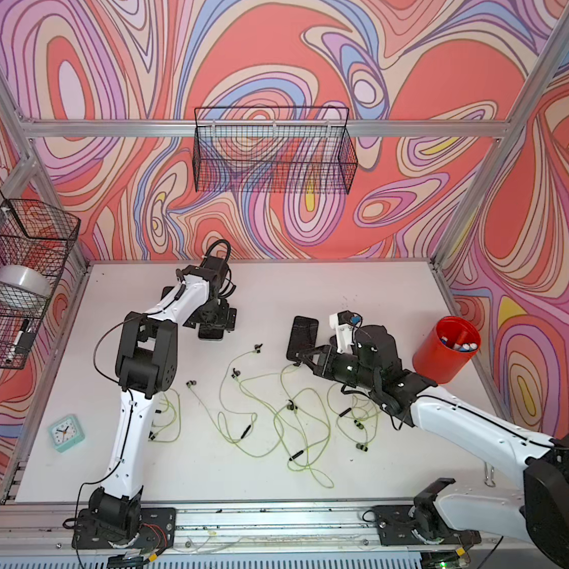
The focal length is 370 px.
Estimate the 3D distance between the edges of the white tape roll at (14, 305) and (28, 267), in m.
0.084
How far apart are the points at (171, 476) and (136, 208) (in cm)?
73.9
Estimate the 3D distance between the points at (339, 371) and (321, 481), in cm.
26.5
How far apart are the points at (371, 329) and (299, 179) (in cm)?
53.8
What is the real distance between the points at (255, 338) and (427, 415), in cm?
53.2
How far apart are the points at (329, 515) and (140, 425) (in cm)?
45.6
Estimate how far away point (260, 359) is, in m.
0.999
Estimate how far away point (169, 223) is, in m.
1.153
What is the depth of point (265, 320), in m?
1.072
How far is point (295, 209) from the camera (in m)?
1.123
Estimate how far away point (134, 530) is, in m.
0.682
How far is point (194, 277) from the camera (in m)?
0.792
